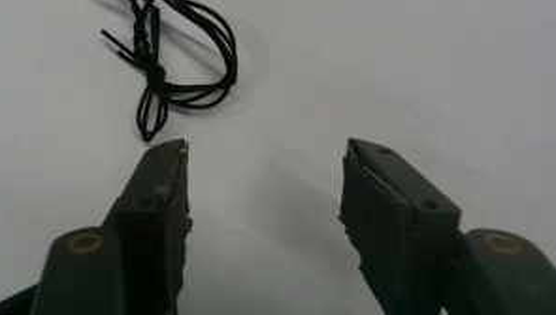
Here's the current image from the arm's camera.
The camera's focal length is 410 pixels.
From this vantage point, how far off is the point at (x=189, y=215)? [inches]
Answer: ~5.2 inches
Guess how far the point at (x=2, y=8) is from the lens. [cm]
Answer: ~15.0 centimetres
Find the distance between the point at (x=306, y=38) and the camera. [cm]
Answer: ~15.0 centimetres
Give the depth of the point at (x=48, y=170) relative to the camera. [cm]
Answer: ~13.5 centimetres
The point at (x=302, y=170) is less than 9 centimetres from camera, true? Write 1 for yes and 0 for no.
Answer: 0
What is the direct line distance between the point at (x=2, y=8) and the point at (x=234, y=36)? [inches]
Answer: ~3.7 inches
